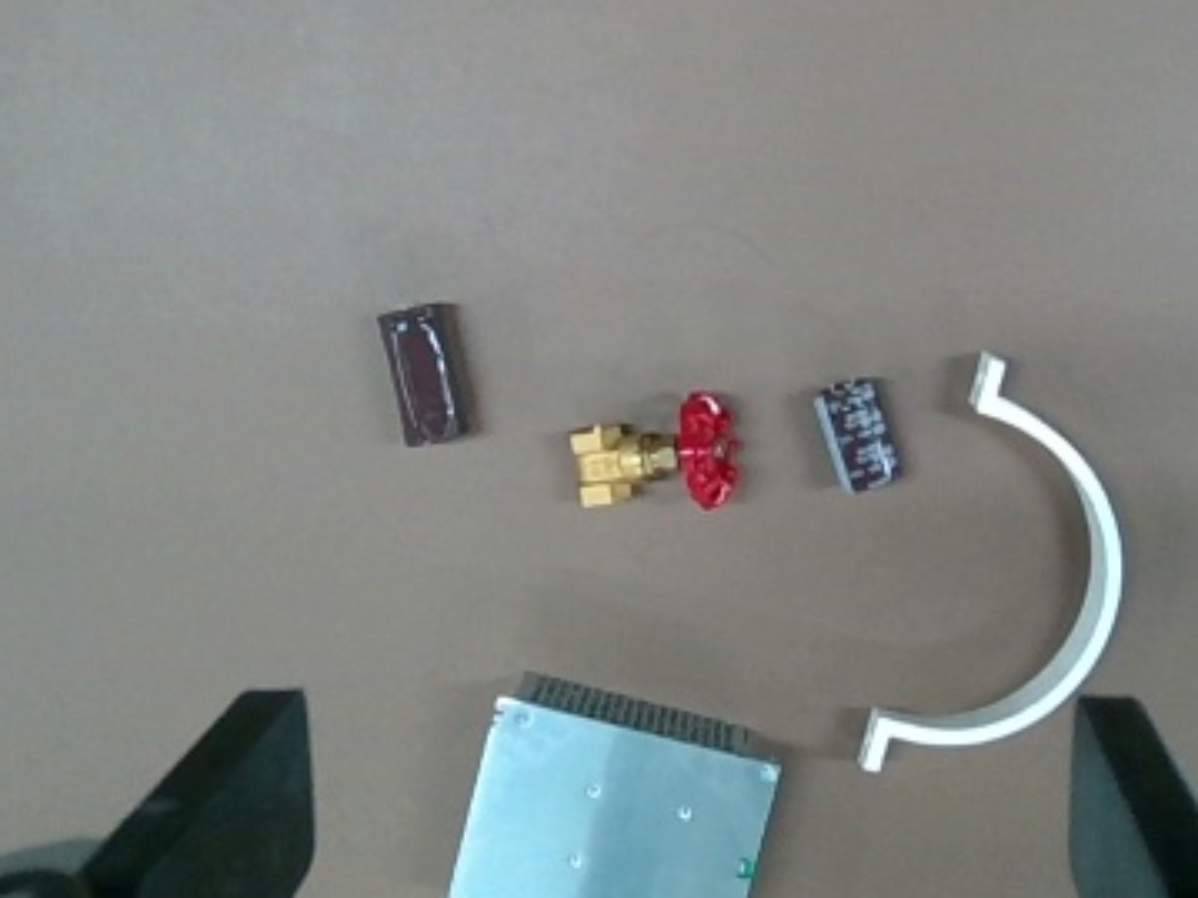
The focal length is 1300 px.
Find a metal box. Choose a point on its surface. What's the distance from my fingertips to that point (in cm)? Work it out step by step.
Where the fingertips would meet: at (690, 767), depth ~ 16.4 cm
Metal box: at (615, 822), depth ~ 57.3 cm
Ahead = object depth - fingertip depth = 57.3 - 16.4 = 40.9 cm
Right of the fingertips ~ -5.9 cm
Down from the fingertips ~ 18.0 cm
Distance = sqrt(ahead**2 + right**2 + down**2) = sqrt(40.9**2 + (-5.9)**2 + 18.0**2) = 45.1 cm
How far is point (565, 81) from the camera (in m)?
0.600
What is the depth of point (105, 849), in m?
0.118
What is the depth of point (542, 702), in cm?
57.9
